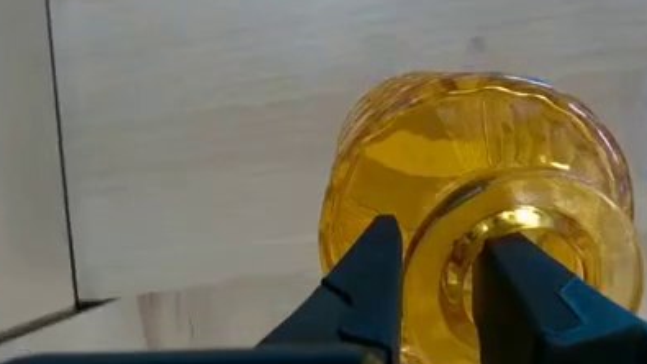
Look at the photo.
<question>What's the camera depth reading for point x=20, y=4? Round it.</question>
<answer>29 cm</answer>
<question>Which object lies further away from the lens, point x=539, y=131 or point x=551, y=31?</question>
<answer>Point x=551, y=31</answer>
<question>Measure point x=143, y=230 to point x=539, y=131, straight line. Round it.</question>
<answer>17 cm</answer>
